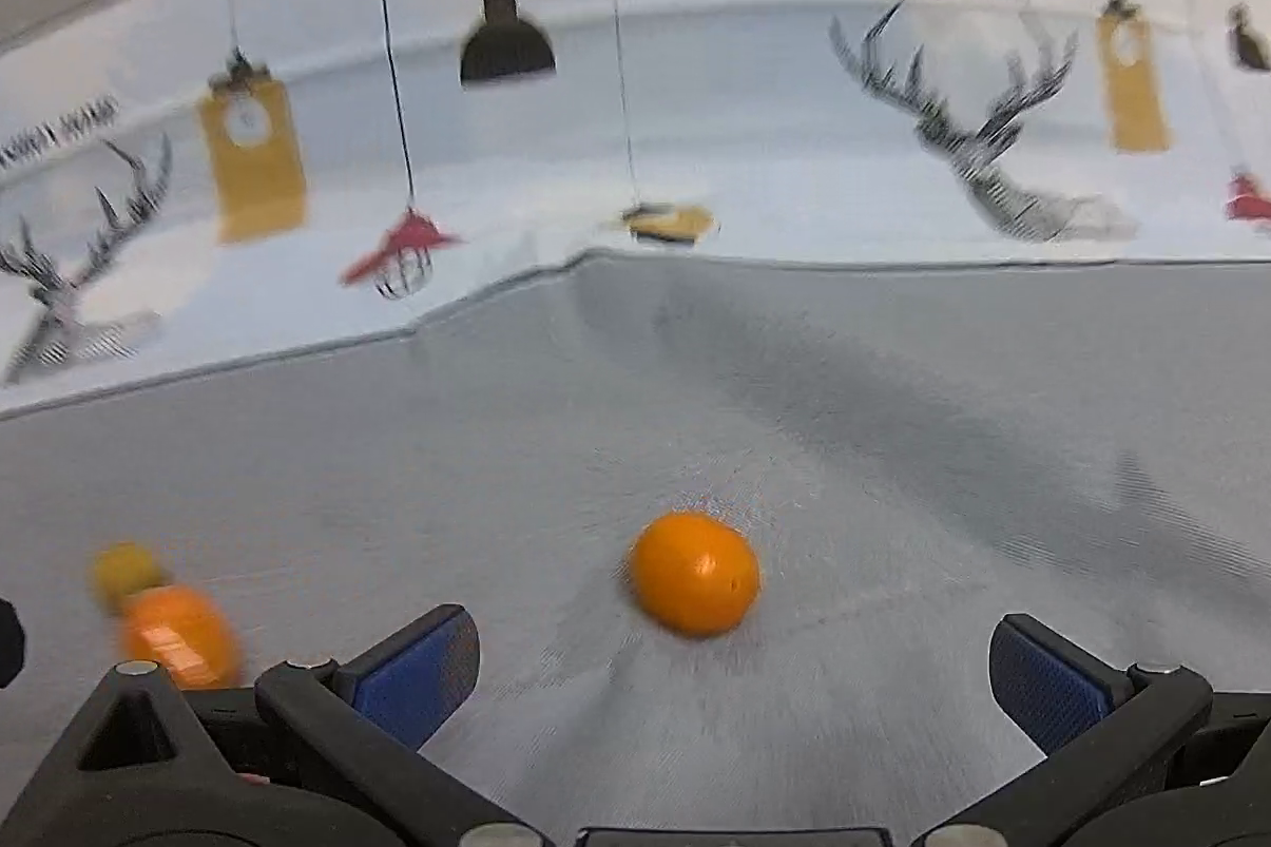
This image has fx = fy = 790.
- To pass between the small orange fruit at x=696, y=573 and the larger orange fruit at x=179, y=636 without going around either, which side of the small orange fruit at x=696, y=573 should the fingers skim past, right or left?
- left
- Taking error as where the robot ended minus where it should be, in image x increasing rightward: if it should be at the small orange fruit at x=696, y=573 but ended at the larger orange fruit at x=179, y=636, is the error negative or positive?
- negative
